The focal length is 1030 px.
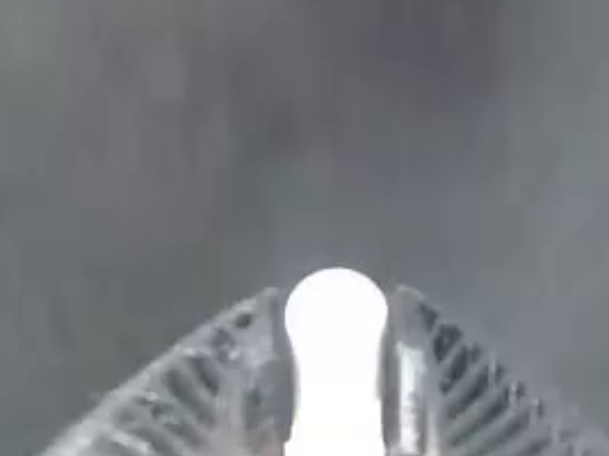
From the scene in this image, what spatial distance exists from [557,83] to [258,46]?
67 mm

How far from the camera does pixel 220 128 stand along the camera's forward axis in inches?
9.20

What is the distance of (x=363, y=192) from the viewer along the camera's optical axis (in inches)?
9.16

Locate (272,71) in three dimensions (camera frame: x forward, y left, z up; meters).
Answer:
(0.230, 0.007, 0.035)

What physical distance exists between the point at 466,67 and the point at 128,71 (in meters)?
0.075

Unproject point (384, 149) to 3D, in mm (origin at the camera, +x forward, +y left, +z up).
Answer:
(231, -18, 18)

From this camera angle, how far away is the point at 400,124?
0.230 m

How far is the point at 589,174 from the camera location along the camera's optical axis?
0.745 ft

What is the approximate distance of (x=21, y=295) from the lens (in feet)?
0.800

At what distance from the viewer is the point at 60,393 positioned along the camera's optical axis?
0.246m

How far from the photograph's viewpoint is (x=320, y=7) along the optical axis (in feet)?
0.746

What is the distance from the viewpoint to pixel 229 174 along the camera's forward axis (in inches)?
9.25

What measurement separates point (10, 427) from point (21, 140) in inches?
2.62

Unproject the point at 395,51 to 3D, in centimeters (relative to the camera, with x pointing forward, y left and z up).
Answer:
(22.7, -2.0, 3.9)

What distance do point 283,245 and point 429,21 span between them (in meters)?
0.060

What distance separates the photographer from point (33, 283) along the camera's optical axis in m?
0.243

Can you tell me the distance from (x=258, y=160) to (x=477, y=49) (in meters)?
0.055

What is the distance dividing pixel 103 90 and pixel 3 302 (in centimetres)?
5.4
